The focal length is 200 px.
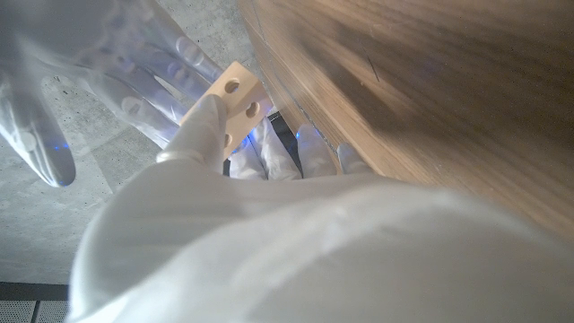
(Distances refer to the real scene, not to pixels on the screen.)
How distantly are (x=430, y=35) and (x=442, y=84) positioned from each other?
2.6 centimetres

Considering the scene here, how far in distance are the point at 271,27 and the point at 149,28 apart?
259 mm

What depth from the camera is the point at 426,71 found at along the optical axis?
0.393 ft

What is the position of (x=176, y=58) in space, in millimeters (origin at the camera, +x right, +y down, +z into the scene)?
(-103, -96, 192)

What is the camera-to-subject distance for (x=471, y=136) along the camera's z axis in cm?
11.3

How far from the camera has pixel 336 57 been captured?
0.210 metres

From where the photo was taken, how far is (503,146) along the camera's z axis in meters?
0.100

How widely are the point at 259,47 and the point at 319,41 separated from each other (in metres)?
0.408

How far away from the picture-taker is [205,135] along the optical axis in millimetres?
90

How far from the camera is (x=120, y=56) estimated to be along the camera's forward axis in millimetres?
173

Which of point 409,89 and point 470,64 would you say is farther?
point 409,89

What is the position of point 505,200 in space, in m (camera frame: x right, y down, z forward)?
(0.124, 0.017, 0.112)

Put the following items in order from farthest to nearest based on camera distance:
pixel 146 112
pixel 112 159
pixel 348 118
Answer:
pixel 112 159 > pixel 348 118 > pixel 146 112

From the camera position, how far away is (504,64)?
0.085m

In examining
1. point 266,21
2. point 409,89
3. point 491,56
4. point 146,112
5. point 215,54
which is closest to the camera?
point 491,56

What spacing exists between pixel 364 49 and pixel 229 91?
0.373 feet

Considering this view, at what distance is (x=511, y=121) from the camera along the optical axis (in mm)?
92

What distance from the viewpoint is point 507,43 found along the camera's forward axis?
0.081m

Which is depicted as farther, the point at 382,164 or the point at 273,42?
the point at 273,42

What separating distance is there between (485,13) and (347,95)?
5.65 inches

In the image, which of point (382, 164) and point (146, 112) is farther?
point (382, 164)

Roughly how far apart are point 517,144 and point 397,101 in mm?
75

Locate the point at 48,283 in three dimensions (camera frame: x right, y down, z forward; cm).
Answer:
(-129.4, 59.2, 110.7)
